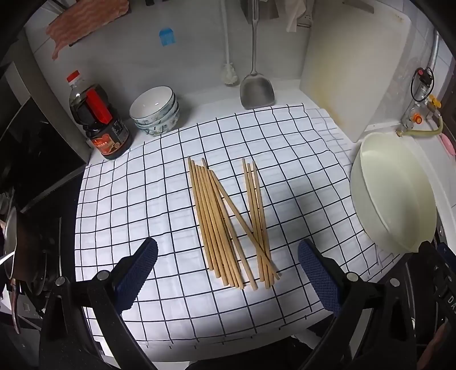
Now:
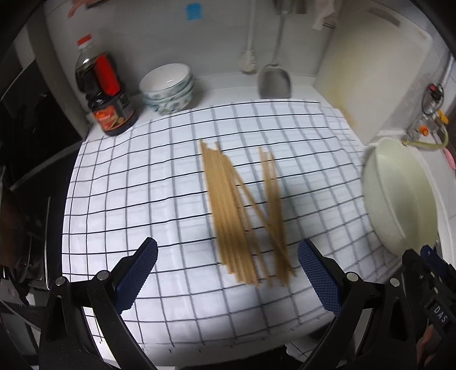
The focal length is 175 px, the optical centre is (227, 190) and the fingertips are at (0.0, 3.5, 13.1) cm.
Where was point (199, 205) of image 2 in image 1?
[189, 218]
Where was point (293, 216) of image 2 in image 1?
[277, 222]
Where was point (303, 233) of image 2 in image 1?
[287, 238]
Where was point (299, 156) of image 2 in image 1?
[283, 164]
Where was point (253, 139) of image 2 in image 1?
[237, 152]
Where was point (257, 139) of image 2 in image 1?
[240, 151]
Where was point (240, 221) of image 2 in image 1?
[226, 230]
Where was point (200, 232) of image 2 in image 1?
[190, 242]
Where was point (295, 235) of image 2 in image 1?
[280, 240]
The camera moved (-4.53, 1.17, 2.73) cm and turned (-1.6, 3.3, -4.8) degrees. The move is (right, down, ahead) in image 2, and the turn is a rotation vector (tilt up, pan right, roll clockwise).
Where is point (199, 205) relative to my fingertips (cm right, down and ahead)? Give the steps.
Same point in image 1: (189, 218)
Lens distortion: small
Corrected for the turn = (189, 218) rotated by (1.6, -3.3, 4.8) degrees = (176, 210)
Parallax in x = 176 - 199 = -23 px
Pixels from centre = 176 - 227 = -51 px
Depth = (focal length * move right - pixels from centre * move ahead) / parallax = (175 * (-4.53) - (-51) * 2.73) / (-23) = (-792.75 - (-139.23)) / (-23) = -653.52 / (-23) = 28.4 cm
Right of the camera = (x - centre x) * depth / focal length = (199 - 227) * 28.4 / 175 = -4.5 cm
Down from the camera = (y - centre y) * depth / focal length = (205 - 190) * 28.4 / 175 = 2.4 cm
Offset = (right, down, depth) - fingertips = (-4.5, 2.4, 28.4) - (0.0, 3.5, 13.1) = (-4.5, -1.1, 15.3) cm
Would the fingertips close on that exact spot? no
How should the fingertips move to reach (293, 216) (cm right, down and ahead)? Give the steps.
Same point in image 1: (277, 222)
Lens distortion: too large to triangulate
Depth ≈ 27.4 cm
Right of the camera ≈ 10.9 cm
Down from the camera ≈ 4.4 cm
Offset = (right, down, depth) - fingertips = (10.9, 4.4, 27.4) - (0.0, 3.5, 13.1) = (10.9, 0.9, 14.3) cm
Would the fingertips close on that exact spot? no
